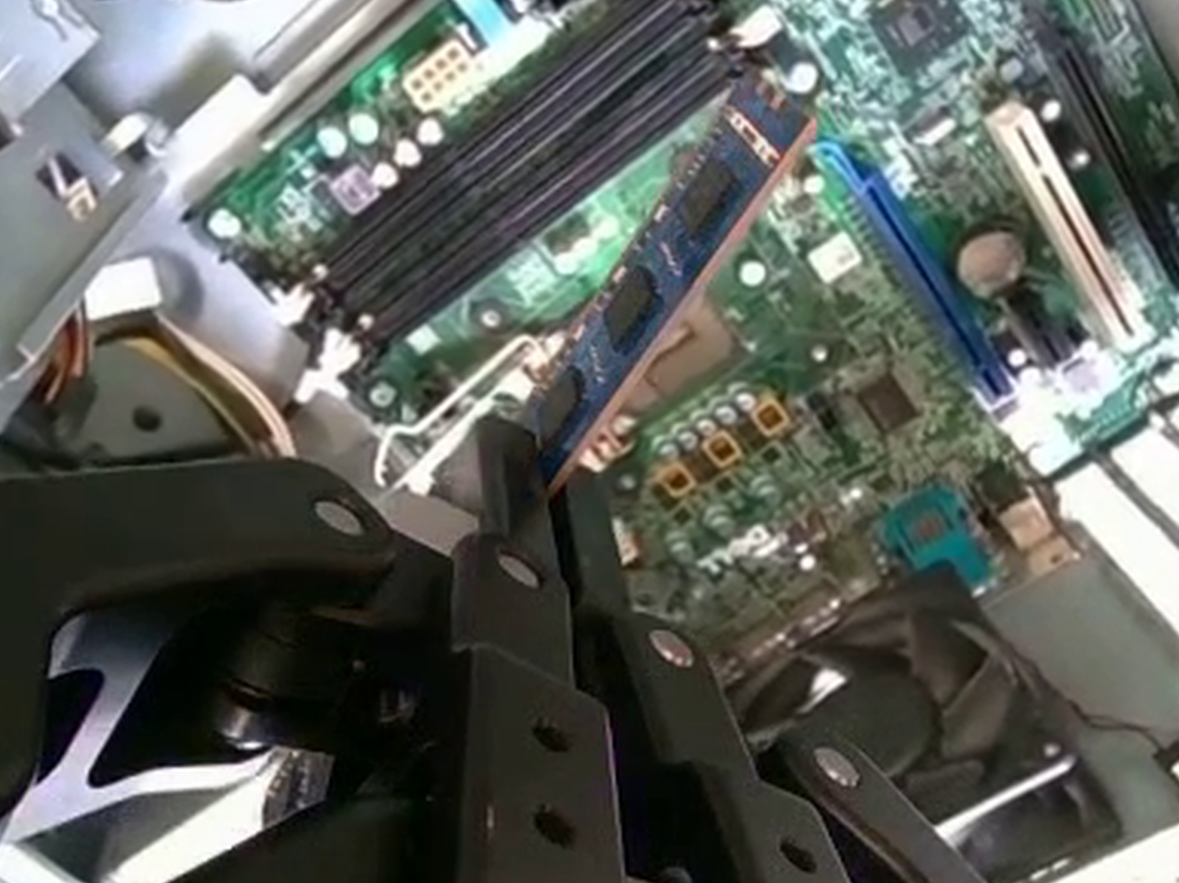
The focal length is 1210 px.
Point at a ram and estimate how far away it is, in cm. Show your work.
Location: (674, 275)
Edge pixels: (543, 463), (775, 102)
Apparent size = √((775 - 543)² + (463 - 102)²) = 429 px
True size ≈ 5.1 cm
Distance from the camera = focal length × true size / apparent size = 1210 × 5.1 / 429 = 14.4 cm
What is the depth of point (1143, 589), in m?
0.351
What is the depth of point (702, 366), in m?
0.382
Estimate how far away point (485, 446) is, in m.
0.150
